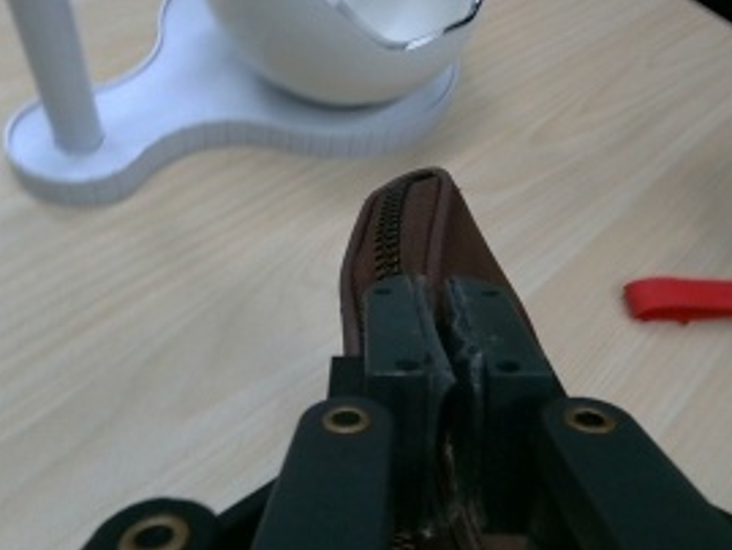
From the surface at (529, 42) to the surface at (330, 472) it is 40.6 centimeters.
Seen from the camera, of the surface at (330, 472) and the surface at (270, 368) the further one is the surface at (270, 368).
The image puts the surface at (126, 480) at a depth of 19.6 centimeters.
Relative to the camera, the surface at (327, 279) sits at a depth of 25.9 centimeters.
